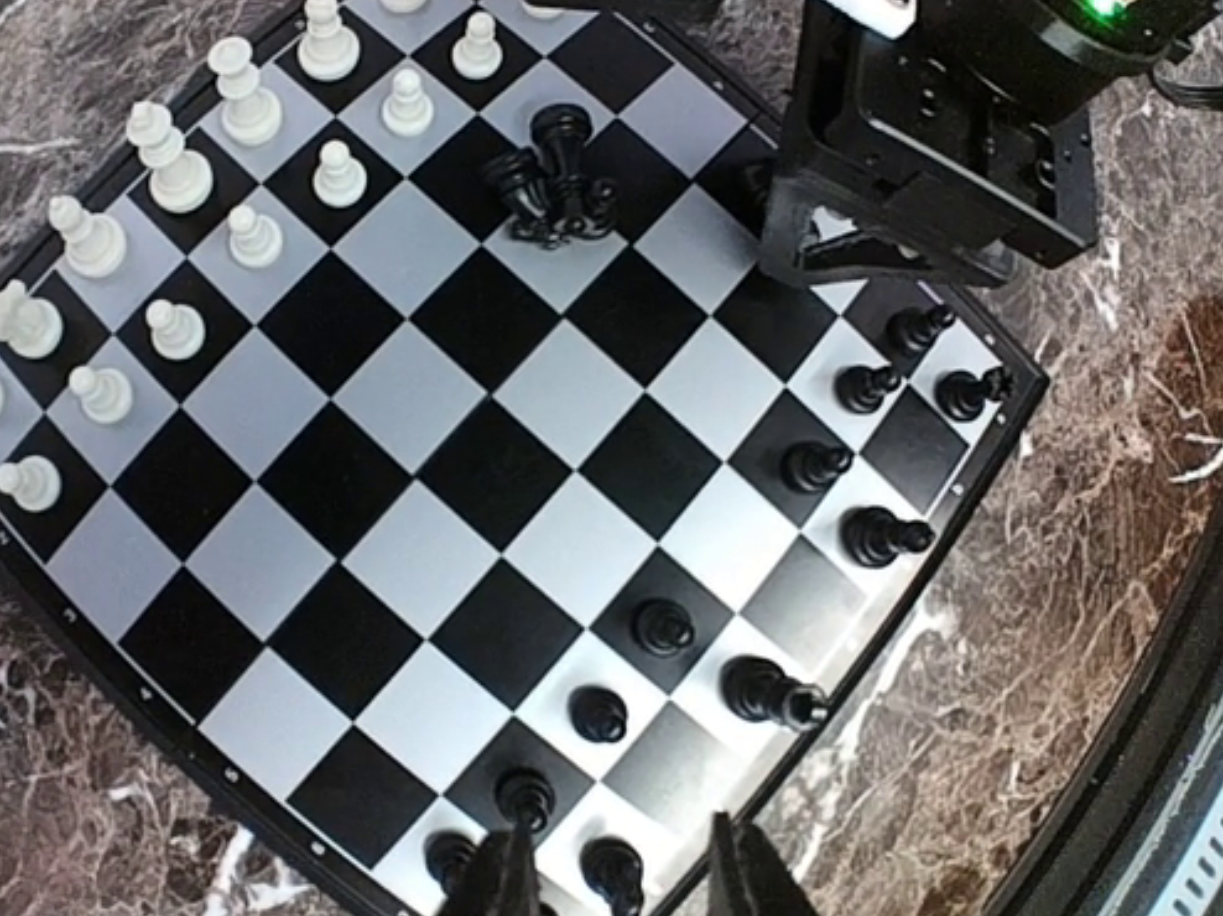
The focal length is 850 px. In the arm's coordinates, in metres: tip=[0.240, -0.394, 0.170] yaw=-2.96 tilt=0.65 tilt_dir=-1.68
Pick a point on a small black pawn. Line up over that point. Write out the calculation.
Small black pawn: pixel (758, 691)
Where the gripper would land: (510, 707)
Gap right in the image ≈ 0.067 m
Gap up in the image ≈ 0.003 m
Image right, in the arm's axes = (cos(yaw), sin(yaw)) = (cos(-2.96), sin(-2.96)) = (-0.984, -0.181)
Image up, in the arm's axes = (-sin(yaw), cos(yaw)) = (0.181, -0.984)
Move = gap right × image right + gap up × image up = 0.067 × (-0.984, -0.181) + 0.003 × (0.181, -0.984) = (-0.065, -0.015) m
Target = tip + move = (0.240, -0.394) + (-0.065, -0.015) = (0.175, -0.409) m
Length of the move = √((-0.065)² + (-0.015)²) = 0.067 m
Already lined up (within 0.02 m)? 0.067 ≥ 0.02, so no
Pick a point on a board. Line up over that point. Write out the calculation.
Board: pixel (367, 531)
Where the gripper would land: (510, 707)
Gap right in the image ≈ -0.040 m
Gap up in the image ≈ 0.049 m
Image right, in the arm's axes = (cos(yaw), sin(yaw)) = (cos(-2.96), sin(-2.96)) = (-0.984, -0.181)
Image up, in the arm's axes = (-sin(yaw), cos(yaw)) = (0.181, -0.984)
Move = gap right × image right + gap up × image up = -0.040 × (-0.984, -0.181) + 0.049 × (0.181, -0.984) = (0.048, -0.041) m
Target = tip + move = (0.240, -0.394) + (0.048, -0.041) = (0.288, -0.435) m
Length of the move = √(0.048² + (-0.041)²) = 0.063 m
Already lined up (within 0.02 m)? 0.063 ≥ 0.02, so no
